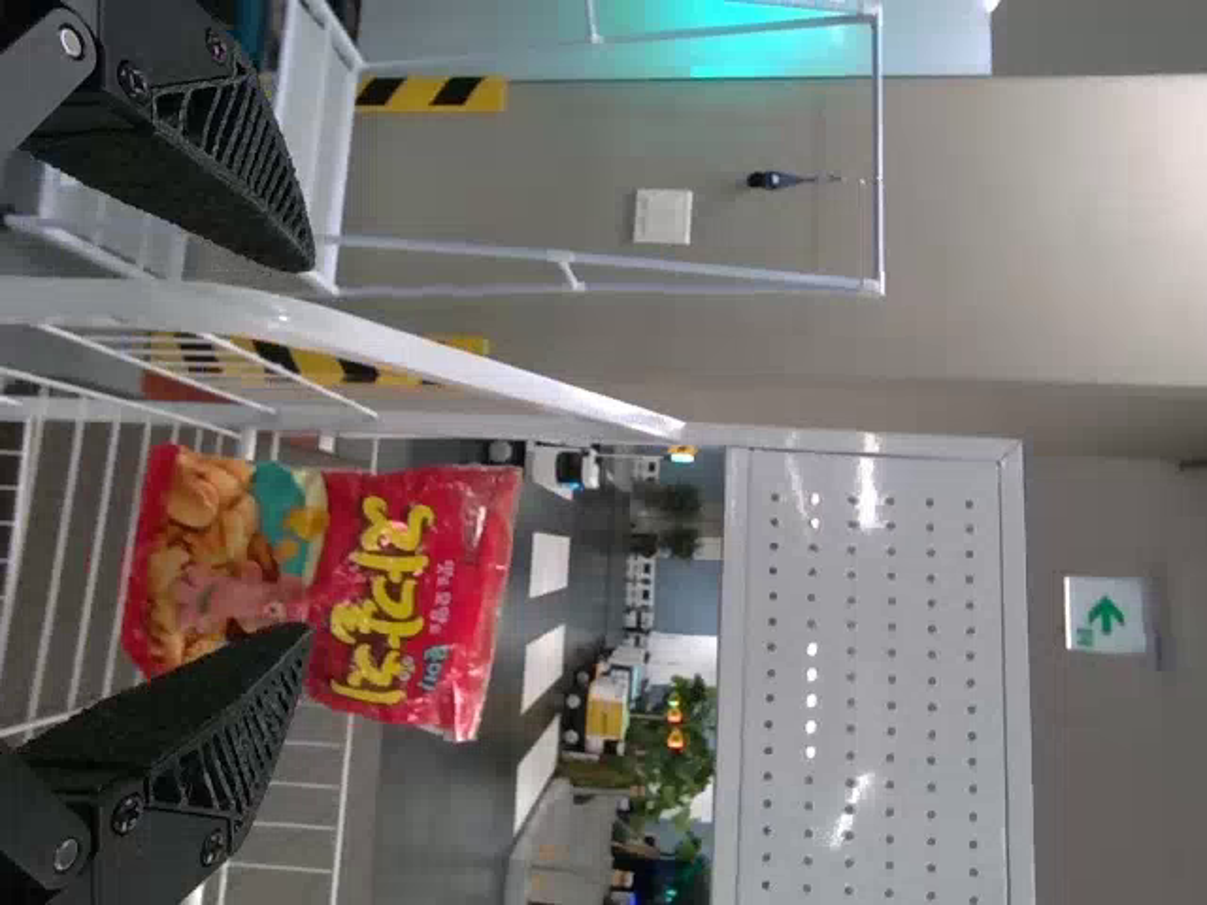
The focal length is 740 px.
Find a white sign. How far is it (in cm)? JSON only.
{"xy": [1104, 608], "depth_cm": 225.1}
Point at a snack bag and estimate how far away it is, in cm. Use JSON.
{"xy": [408, 589], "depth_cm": 43.8}
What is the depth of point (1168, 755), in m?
2.15
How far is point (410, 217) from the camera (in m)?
1.68
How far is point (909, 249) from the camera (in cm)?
153.2
